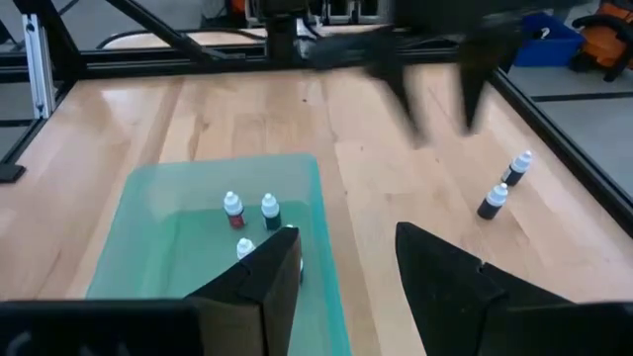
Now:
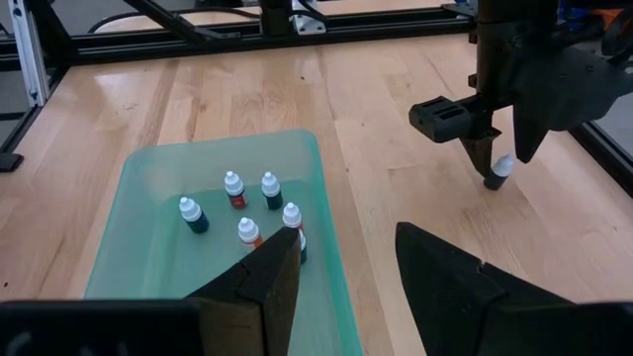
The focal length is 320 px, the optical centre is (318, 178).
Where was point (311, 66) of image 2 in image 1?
[313, 89]
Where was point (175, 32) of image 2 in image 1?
[181, 50]
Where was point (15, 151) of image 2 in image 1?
[17, 162]
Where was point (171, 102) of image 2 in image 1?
[175, 119]
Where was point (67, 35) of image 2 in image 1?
[77, 50]
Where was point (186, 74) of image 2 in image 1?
[190, 92]
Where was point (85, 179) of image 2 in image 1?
[85, 193]
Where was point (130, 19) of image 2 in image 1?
[138, 36]
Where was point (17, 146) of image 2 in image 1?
[19, 157]
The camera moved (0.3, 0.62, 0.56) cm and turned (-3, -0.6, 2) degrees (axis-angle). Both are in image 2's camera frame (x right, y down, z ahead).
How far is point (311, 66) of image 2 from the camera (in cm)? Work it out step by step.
Same point in image 1: (313, 89)
Lens distortion: small
With the camera's turn undone = (313, 89) rotated by (3, 0.6, -2) degrees = (313, 71)
Disparity in y = 71 - 66 = 5 px, too small to triangulate
Estimated depth ≈ 52.5 cm
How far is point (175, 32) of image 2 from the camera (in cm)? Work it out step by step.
Same point in image 1: (181, 50)
Lens distortion: small
With the camera's turn undone = (181, 50) rotated by (3, 0.6, -2) degrees = (177, 36)
Disparity in y = 36 - 32 = 4 px, too small to triangulate
Estimated depth ≈ 52.0 cm
